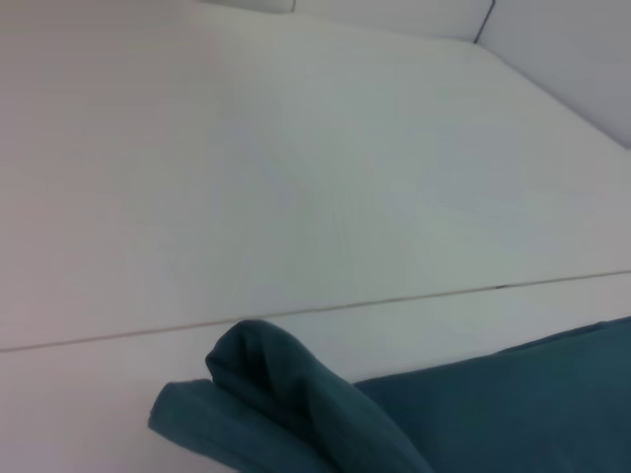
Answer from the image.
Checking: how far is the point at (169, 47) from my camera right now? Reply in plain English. The point at (169, 47) has a depth from the camera of 26.2 in.
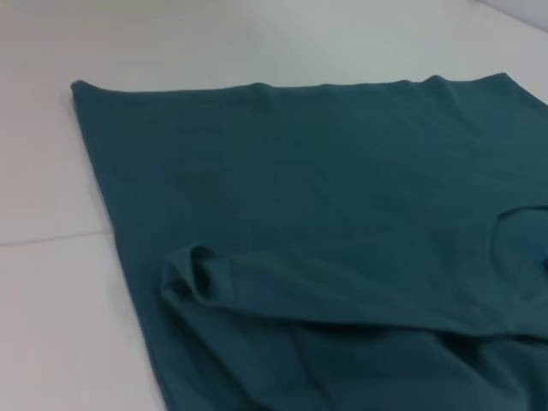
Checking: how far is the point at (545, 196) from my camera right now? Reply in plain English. The point at (545, 196) has a depth from the camera of 17.8 in.
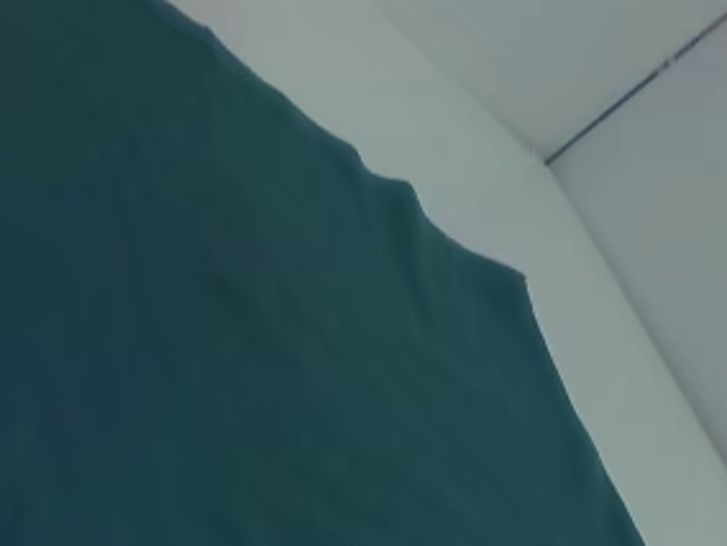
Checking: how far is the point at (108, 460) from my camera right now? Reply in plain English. The point at (108, 460) has a depth from the camera of 15.8 in.
